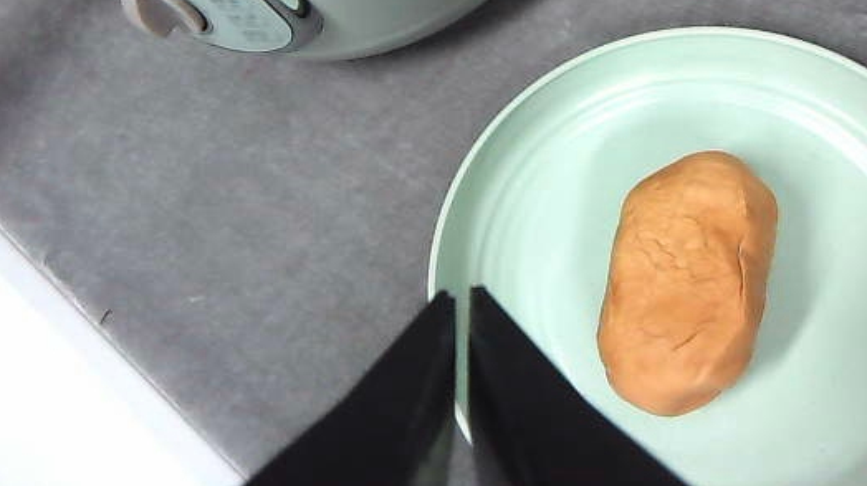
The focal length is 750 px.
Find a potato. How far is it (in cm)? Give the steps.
Position in the image: (697, 228)
Opposite edges: (664, 413), (710, 153)
Apparent span = √((710 − 664)² + (413 − 153)²) = 264 px
Actual span ≈ 8.7 cm
Distance = focal length × actual span / apparent span = 750 × 8.7 / 264 = 24.7 cm
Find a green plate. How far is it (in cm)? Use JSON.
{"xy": [847, 425], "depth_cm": 25.7}
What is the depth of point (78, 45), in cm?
44.4
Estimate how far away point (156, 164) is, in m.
0.40
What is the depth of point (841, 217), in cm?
28.0
